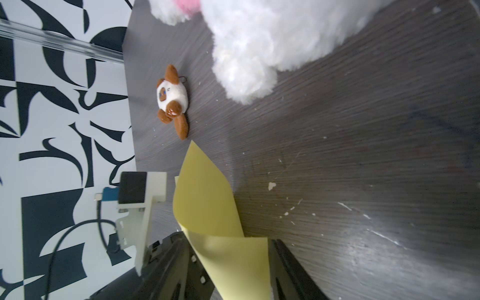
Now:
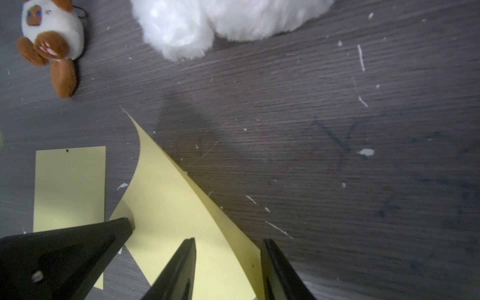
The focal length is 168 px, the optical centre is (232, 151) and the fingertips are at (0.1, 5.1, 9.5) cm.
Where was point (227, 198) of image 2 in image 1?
[318, 205]
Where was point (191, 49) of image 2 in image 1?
[261, 91]
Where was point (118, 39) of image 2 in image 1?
[207, 88]
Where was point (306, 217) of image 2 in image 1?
[423, 225]
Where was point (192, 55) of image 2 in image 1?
[263, 95]
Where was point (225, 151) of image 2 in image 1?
[308, 161]
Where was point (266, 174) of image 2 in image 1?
[359, 180]
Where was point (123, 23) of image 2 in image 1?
[208, 76]
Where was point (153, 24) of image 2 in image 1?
[232, 86]
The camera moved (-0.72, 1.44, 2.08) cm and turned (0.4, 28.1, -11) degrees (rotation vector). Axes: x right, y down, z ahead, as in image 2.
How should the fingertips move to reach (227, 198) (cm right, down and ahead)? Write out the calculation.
Same point in image 1: (318, 205)
Lens distortion: small
With the camera's turn undone = (318, 205) rotated by (-0.4, -28.1, 11) degrees = (219, 207)
Parallax in y = 207 - 198 = 9 px, too small to triangulate
Depth by eye ≈ 13.4 cm
Right of the camera ≈ -0.4 cm
Down from the camera ≈ 3.5 cm
From the fingertips = (right, down, depth) - fingertips = (-0.4, 3.5, 13.4) - (0.1, 5.1, 9.5) = (-0.5, -1.6, 3.9) cm
Would the fingertips close on that exact spot? no
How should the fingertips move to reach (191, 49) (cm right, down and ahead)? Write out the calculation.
Same point in image 1: (261, 91)
Lens distortion: small
With the camera's turn undone = (261, 91) rotated by (-0.4, -28.1, 11) degrees = (188, 90)
Parallax in y = 90 - 49 = 41 px
Pixels from centre = 90 - 151 = -61 px
Depth = (focal length · move down - pixels from centre · move ahead) / parallax = (168 · 1.44 - (-61) · 2.08) / 41 = (241.92 - (-126.88)) / 41 = 368.8 / 41 = 9.0 cm
Right of the camera ≈ -2.2 cm
Down from the camera ≈ -5.1 cm
From the fingertips = (right, down, depth) - fingertips = (-2.2, -5.1, 9.0) - (0.1, 5.1, 9.5) = (-2.3, -10.2, -0.5) cm
Would the fingertips close on that exact spot? no
